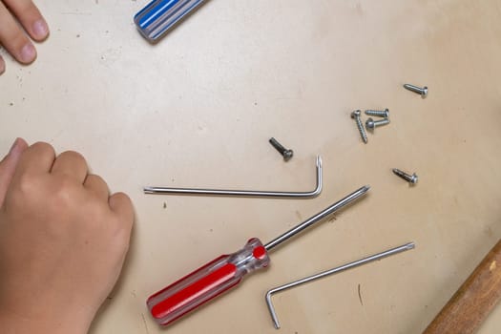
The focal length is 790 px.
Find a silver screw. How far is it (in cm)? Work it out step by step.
Location: (360, 125)
Edges: (354, 111), (365, 143)
Size in the image = √((365 − 354)² + (143 − 111)²) = 34 px
Physical size ≈ 2.3 cm
Distance = focal length × physical size ÷ size in the image = 790 × 2.3 ÷ 34 = 53.4 cm
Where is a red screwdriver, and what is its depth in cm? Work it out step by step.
Location: (226, 270)
Edges: (152, 314), (369, 188)
Size in the image = √((369 − 152)² + (314 − 188)²) = 251 px
Physical size ≈ 15.6 cm
Distance = focal length × physical size ÷ size in the image = 790 × 15.6 ÷ 251 = 49.1 cm
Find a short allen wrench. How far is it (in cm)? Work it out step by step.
Location: (246, 192)
Edges: (145, 192), (321, 186)
Size in the image = √((321 − 145)² + (192 − 186)²) = 176 px
Physical size ≈ 11.5 cm
Distance = focal length × physical size ÷ size in the image = 790 × 11.5 ÷ 176 = 51.6 cm
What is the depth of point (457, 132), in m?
0.547
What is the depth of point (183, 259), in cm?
51.0
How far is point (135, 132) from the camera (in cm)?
51.9
